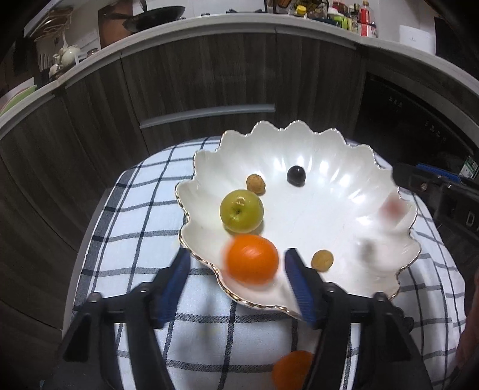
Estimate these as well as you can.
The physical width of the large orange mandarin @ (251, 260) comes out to 5cm.
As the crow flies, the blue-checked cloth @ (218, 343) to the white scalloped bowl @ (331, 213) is 21cm.
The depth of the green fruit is 19cm.
